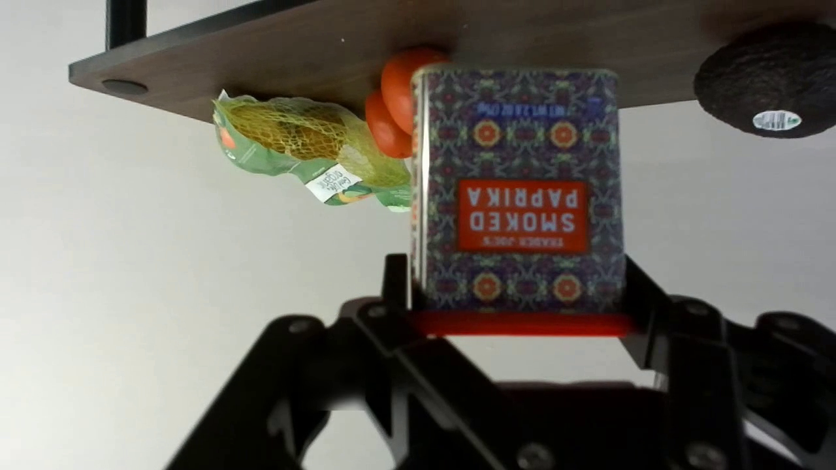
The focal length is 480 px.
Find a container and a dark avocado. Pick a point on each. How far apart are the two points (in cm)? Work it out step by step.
Container: pixel (519, 156), depth ~ 13.9 cm
Dark avocado: pixel (770, 78), depth ~ 28.3 cm
Difference in the image plane ~ 19.1 cm
Depth difference = 28.3 - 13.9 = 14.4 cm
Straight-line distance = sqrt(difference in the image plane**2 + depth difference**2) = sqrt(19.1**2 + 14.4**2) = 23.9 cm
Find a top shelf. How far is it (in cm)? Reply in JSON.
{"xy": [301, 52], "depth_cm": 33.6}
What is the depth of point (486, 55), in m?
0.343
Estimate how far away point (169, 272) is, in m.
0.955
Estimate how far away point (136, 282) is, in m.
0.995
